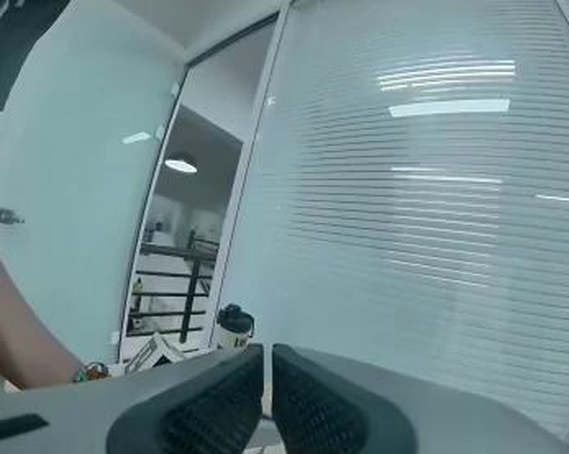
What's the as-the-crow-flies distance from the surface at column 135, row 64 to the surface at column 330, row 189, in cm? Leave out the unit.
146.6
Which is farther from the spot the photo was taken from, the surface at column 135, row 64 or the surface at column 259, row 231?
surface at column 135, row 64
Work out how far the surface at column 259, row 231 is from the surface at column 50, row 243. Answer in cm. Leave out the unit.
112.7
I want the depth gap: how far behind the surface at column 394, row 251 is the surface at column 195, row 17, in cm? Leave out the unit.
88.7
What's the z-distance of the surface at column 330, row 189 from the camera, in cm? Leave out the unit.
74.0
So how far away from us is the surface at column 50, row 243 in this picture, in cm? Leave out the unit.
96.5
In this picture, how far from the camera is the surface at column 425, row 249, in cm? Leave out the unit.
56.1
